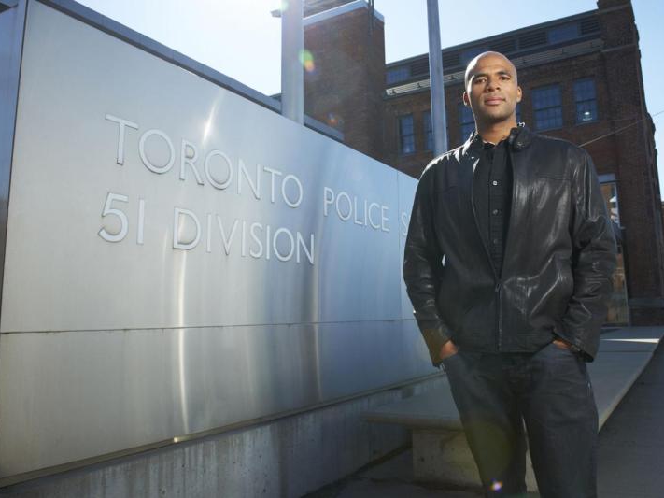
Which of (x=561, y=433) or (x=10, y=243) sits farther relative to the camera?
(x=10, y=243)

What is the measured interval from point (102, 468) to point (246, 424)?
1.00m

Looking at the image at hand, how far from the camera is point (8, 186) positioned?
2.26m

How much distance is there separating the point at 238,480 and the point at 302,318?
3.71ft

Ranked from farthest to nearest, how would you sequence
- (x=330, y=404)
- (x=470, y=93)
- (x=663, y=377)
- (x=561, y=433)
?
1. (x=663, y=377)
2. (x=330, y=404)
3. (x=470, y=93)
4. (x=561, y=433)

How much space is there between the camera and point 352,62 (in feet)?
82.7

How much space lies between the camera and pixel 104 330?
2578 mm

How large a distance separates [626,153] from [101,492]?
2225cm

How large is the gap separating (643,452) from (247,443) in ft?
10.1

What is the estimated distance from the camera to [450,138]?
24.1 meters

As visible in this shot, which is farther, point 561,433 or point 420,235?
point 420,235

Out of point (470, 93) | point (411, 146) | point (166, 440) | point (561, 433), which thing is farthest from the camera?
point (411, 146)

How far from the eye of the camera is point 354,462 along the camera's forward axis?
4127 mm

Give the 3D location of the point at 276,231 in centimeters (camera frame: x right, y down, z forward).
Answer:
(-36, -11, 362)

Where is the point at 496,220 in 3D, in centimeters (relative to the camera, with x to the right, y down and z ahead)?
(57, -10, 194)

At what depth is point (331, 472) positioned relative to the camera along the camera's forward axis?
152 inches

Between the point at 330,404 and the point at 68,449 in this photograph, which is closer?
the point at 68,449

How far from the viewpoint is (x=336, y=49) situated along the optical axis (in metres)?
25.6

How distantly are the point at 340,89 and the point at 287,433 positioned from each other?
23755mm

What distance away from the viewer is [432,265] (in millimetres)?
2174

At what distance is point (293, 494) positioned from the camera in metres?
3.48

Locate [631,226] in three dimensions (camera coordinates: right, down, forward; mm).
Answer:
(11127, -833, 20645)

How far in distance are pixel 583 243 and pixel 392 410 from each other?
2302 mm
